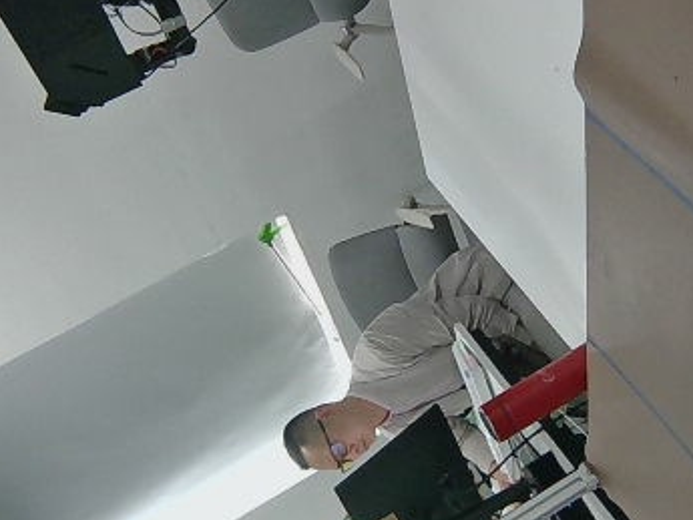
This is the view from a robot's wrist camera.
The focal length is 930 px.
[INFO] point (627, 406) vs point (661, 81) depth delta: 450 mm
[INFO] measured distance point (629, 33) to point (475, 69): 643 mm
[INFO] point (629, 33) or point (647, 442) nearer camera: point (629, 33)
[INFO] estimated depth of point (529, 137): 1282 mm
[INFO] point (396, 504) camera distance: 2284 mm
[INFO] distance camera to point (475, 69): 1344 mm
